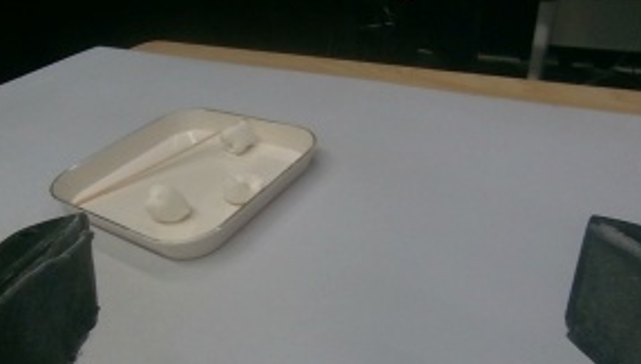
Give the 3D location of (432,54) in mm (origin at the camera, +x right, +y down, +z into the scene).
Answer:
(416, -478, 1892)

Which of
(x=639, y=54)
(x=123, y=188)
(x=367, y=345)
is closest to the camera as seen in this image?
(x=367, y=345)

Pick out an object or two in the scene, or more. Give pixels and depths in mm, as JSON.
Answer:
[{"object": "tray", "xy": [175, 248], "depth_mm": 262}]

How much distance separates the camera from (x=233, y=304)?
241 millimetres

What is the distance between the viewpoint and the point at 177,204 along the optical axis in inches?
11.92

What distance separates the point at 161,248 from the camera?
0.870ft

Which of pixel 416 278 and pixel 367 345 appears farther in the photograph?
pixel 416 278

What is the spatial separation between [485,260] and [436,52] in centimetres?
172.9

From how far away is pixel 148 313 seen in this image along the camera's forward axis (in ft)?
0.782

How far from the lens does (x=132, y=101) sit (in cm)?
49.2

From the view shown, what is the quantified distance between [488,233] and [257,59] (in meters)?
0.439

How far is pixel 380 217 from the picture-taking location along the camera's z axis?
0.294 metres

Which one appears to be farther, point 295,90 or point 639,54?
point 639,54

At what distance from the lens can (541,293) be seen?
0.769 feet

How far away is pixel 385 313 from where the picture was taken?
9.04 inches

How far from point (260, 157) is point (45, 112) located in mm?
278

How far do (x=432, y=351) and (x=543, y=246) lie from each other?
0.095 metres

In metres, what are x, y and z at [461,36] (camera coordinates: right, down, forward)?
(0.493, -0.511, 1.783)
